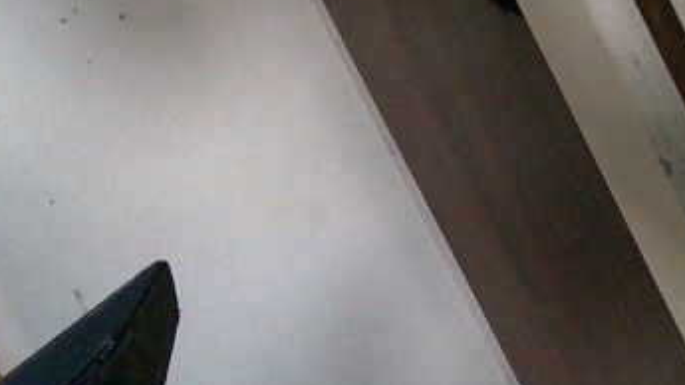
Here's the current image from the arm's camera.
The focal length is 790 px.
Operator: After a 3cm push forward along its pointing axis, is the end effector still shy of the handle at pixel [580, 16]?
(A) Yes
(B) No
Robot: (B)
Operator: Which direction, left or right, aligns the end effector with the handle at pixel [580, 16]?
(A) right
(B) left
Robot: (A)
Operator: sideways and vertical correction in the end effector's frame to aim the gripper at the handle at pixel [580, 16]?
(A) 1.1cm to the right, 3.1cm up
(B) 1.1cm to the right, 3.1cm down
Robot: (A)
